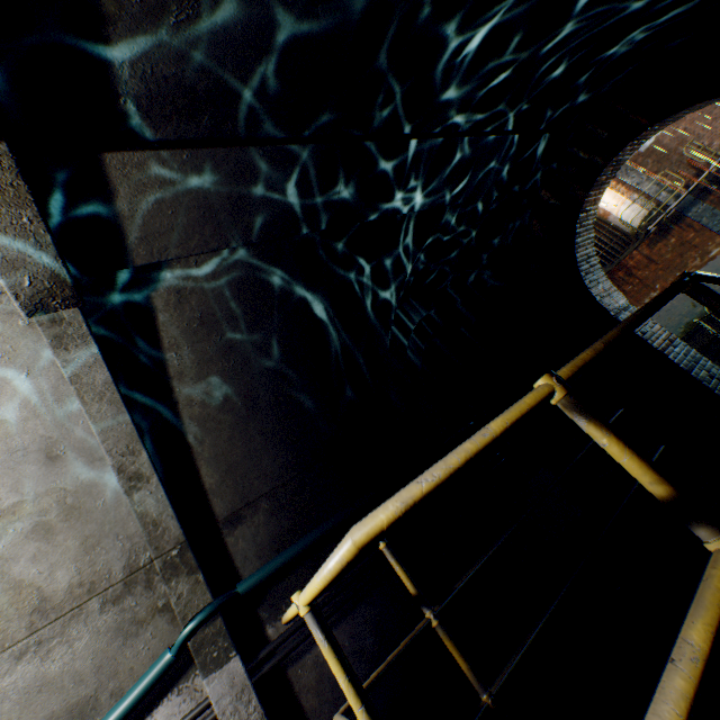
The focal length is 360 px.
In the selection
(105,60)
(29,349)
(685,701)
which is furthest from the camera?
(29,349)

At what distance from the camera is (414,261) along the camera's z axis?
4926 millimetres

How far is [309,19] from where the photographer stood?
2.09 m

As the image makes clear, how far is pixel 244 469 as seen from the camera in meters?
3.60

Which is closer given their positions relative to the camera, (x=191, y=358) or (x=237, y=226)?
(x=237, y=226)

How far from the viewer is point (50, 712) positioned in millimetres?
2457

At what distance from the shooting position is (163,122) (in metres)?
2.24

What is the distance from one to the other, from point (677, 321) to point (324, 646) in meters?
19.6

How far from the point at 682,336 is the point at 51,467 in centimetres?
1996

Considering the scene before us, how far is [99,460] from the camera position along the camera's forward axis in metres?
3.03

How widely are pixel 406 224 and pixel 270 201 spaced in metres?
2.03

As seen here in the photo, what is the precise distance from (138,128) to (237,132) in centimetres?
64

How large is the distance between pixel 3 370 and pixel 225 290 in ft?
5.53

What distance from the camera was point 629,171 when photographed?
1636 centimetres

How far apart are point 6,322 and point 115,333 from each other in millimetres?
637

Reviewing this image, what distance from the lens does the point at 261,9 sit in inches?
75.7

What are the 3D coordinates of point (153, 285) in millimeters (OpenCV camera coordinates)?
(-1701, -617, 2967)

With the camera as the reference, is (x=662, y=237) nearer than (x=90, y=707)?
No

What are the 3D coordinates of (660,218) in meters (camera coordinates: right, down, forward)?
(12.96, -6.08, 15.51)

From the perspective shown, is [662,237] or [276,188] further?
[662,237]

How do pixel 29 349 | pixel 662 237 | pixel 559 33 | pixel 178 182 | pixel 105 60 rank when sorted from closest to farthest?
pixel 105 60
pixel 178 182
pixel 29 349
pixel 559 33
pixel 662 237

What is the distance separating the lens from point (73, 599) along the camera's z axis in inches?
109

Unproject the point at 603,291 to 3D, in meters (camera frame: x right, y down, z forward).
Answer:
(4.37, -1.22, 6.46)
